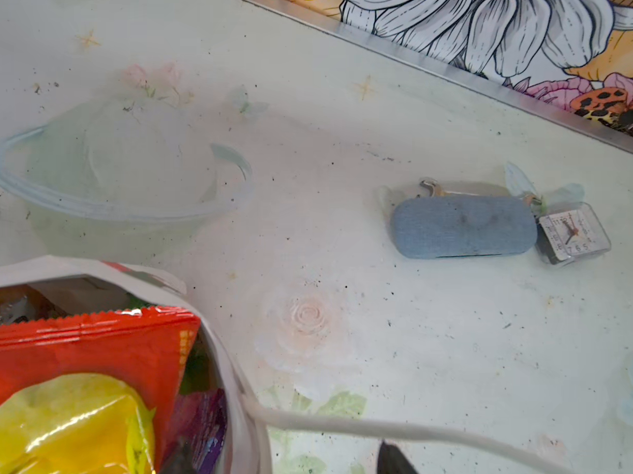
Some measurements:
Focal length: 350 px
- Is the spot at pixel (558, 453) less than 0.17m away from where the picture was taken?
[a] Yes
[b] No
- [b]
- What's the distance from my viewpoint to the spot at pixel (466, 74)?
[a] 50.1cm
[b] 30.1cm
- [a]
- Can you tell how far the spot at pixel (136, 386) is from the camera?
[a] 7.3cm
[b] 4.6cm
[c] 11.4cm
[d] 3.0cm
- [c]
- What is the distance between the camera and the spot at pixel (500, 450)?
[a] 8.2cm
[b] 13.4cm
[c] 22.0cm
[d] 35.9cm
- [d]
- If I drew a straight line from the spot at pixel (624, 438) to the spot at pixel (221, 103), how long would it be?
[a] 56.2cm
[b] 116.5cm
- [a]
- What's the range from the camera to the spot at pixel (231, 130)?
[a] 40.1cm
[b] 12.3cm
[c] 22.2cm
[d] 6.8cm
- [a]
